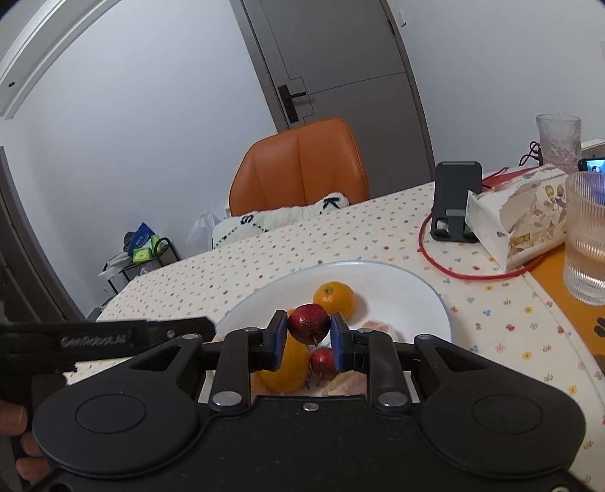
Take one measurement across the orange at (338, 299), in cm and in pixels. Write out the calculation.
Physical size: about 3.9 cm
Opposite edges: (318, 287), (355, 310)
Size in pixels = sqrt((355 - 318)^2 + (310 - 287)^2) = 44 px
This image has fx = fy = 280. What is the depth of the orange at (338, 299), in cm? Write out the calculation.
Distance from the camera = focal length * physical size / size in pixels = 280 * 3.9 / 44 = 24.8 cm
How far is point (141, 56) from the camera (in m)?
1.276
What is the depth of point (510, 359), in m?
0.157
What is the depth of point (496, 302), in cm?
20.7
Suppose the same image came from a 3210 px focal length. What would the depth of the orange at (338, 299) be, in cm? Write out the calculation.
Distance from the camera = focal length * physical size / size in pixels = 3210 * 3.9 / 44 = 284.5 cm
